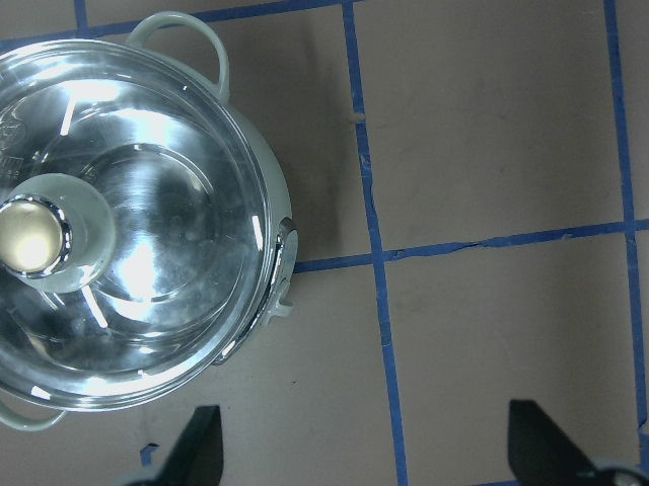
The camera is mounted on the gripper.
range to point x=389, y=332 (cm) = 44.5
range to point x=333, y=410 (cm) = 45.1
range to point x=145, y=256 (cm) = 33.9
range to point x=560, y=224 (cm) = 43.7
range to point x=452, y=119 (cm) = 43.1
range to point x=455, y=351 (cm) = 44.6
